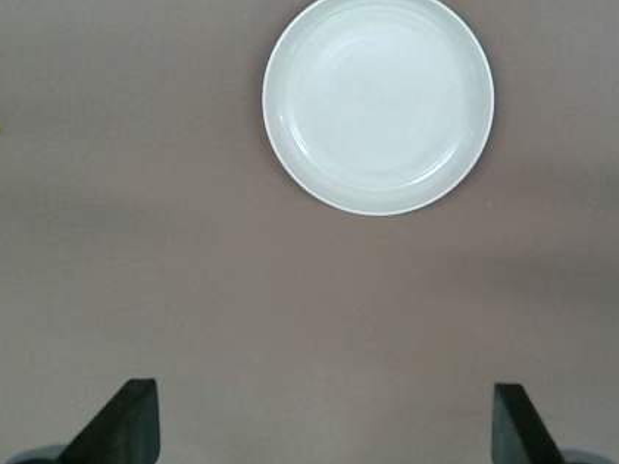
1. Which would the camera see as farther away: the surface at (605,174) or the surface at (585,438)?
the surface at (585,438)
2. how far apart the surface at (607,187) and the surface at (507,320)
0.162 m
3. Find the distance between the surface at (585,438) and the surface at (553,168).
0.300 m
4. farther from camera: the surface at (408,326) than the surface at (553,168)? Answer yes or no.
yes
